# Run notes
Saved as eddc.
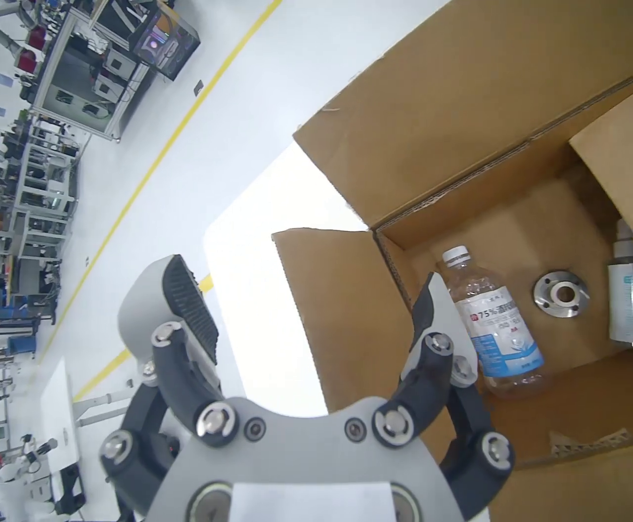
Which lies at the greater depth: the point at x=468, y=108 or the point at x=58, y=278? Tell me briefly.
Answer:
I think the point at x=58, y=278.
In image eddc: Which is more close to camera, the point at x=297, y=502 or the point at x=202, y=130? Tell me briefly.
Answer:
I'd say the point at x=297, y=502.
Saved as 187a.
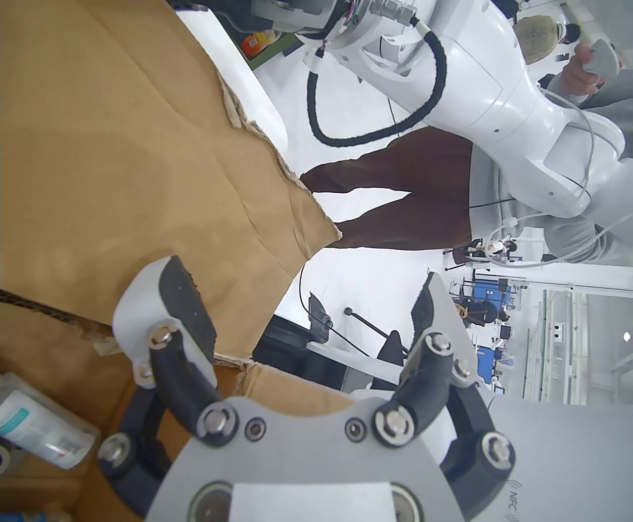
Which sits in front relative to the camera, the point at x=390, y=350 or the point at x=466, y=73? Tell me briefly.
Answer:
The point at x=466, y=73 sits closer.
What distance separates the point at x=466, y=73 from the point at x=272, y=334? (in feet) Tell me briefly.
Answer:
Around 2.4 ft.
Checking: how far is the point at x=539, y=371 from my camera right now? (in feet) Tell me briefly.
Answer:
Somewhere near 13.1 ft.
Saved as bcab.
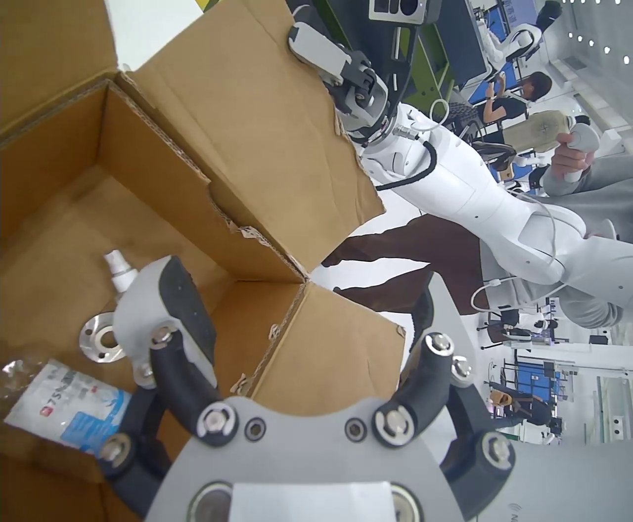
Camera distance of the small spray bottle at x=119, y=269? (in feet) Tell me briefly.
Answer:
Maybe 0.7 ft.
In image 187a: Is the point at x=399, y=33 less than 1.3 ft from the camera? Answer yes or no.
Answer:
yes
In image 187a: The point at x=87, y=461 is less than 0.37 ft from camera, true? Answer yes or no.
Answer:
no
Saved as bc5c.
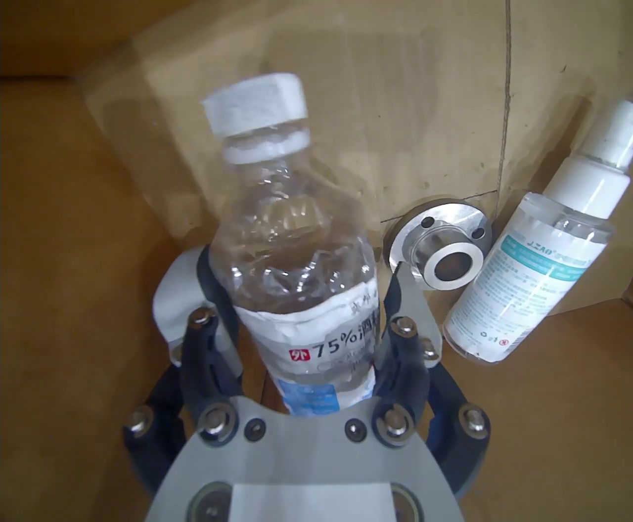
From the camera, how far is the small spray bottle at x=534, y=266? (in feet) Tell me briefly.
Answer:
That's 0.3 ft.
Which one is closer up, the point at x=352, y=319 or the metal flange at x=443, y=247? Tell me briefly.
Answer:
It looks like the point at x=352, y=319 is nearer.
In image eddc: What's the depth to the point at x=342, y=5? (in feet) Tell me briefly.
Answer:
4.0 ft or so.
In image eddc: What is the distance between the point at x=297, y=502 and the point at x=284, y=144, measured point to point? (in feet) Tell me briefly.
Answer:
approx 4.9 ft
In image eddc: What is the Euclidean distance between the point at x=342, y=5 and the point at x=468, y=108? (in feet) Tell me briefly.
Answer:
Around 5.6 ft, point to point.
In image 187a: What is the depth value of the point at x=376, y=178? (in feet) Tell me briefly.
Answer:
It's about 2.8 ft away.
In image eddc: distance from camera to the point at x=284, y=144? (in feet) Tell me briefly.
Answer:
Somewhere near 4.4 ft.
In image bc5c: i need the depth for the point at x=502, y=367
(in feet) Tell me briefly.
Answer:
0.5 ft from the camera.
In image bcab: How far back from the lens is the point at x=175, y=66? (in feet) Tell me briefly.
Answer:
Approximately 0.5 ft.
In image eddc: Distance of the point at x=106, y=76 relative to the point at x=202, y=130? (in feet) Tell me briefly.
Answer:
Straight line: 5.4 ft.
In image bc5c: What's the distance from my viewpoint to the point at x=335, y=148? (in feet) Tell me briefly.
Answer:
It's roughly 0.4 ft from the lens.
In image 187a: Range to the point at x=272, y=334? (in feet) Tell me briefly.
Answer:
Maybe 2.5 ft.
